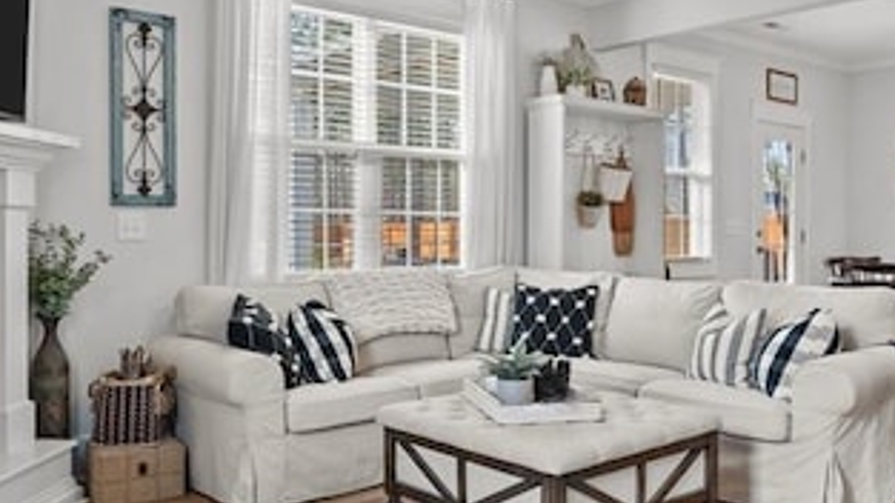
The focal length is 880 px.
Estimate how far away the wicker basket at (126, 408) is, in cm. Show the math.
Edges: (90, 408), (175, 408)
Actual span ≈ 34.4 cm
Apparent span = 175 - 90 = 85 px
Depth = focal length * actual span / apparent span = 880 * 34.4 / 85 = 356.1 cm
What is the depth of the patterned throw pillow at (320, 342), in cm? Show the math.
Edges: (318, 299), (318, 384)
Actual span ≈ 37.0 cm
Apparent span = 384 - 299 = 85 px
Depth = focal length * actual span / apparent span = 880 * 37.0 / 85 = 383.1 cm
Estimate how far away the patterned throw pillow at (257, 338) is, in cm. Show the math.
Edges: (226, 323), (298, 376)
Actual span ≈ 37.9 cm
Apparent span = sqrt((298 - 226)^2 + (376 - 323)^2) = 89 px
Depth = focal length * actual span / apparent span = 880 * 37.9 / 89 = 374.7 cm
